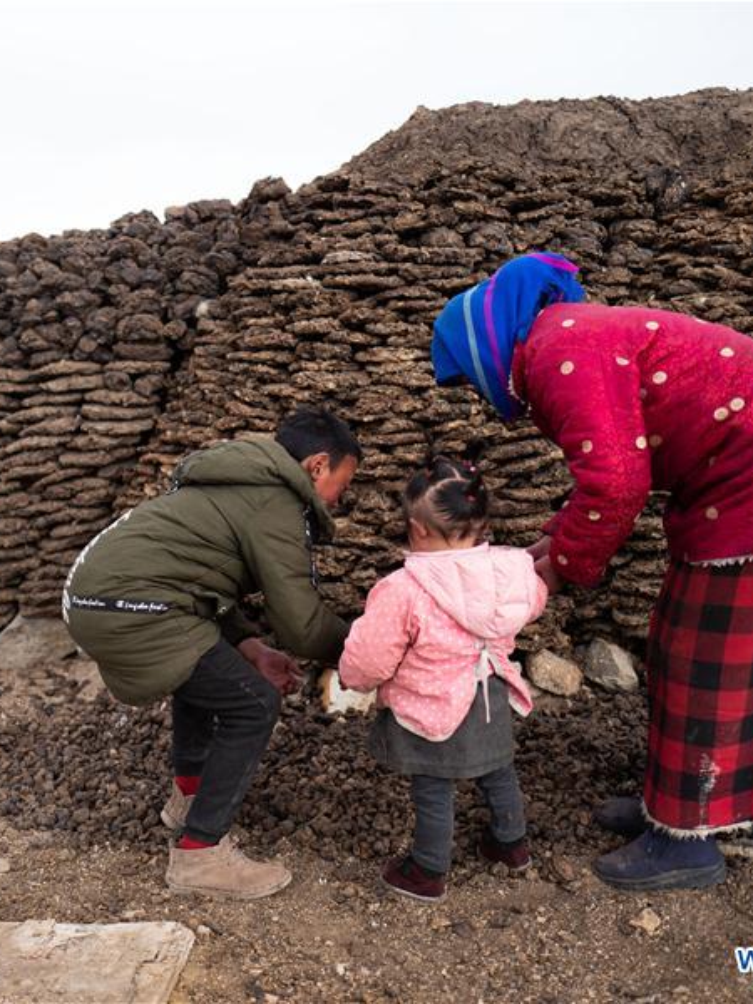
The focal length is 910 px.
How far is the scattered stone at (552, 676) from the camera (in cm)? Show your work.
Opposite edges: (526, 662), (582, 686)
Real size ≈ 27.4 cm
Apparent size = √((582 - 526)² + (686 - 662)²) = 61 px
Depth = focal length × real size / apparent size = 910 × 27.4 / 61 = 408.8 cm
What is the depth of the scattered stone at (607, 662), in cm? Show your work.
Opposite edges: (582, 668), (636, 668)
Real size ≈ 24.4 cm
Apparent size = 636 - 582 = 54 px
Depth = focal length × real size / apparent size = 910 × 24.4 / 54 = 411.2 cm
